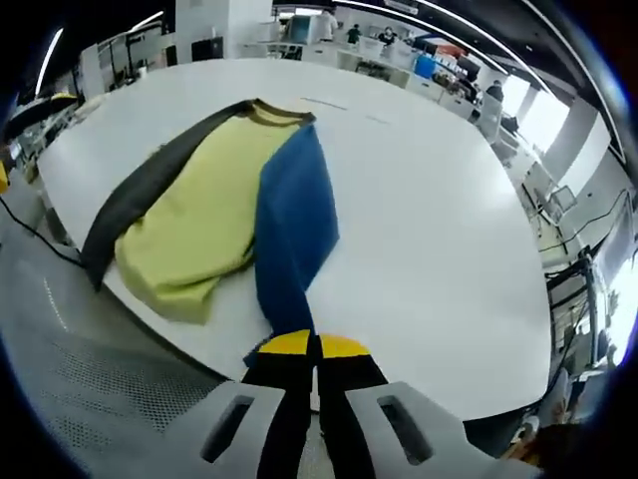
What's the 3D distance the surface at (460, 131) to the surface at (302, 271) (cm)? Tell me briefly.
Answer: Roughly 81.8 centimetres.
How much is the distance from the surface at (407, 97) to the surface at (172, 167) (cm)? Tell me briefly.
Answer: The distance is about 88.6 centimetres.
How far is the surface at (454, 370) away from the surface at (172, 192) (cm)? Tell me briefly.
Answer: Best guess: 39.9 centimetres.
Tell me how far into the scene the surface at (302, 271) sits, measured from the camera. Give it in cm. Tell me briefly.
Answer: Approximately 20.7 centimetres.
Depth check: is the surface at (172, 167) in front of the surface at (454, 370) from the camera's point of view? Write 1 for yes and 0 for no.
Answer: 0
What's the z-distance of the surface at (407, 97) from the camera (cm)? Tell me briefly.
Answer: About 67.9 centimetres.
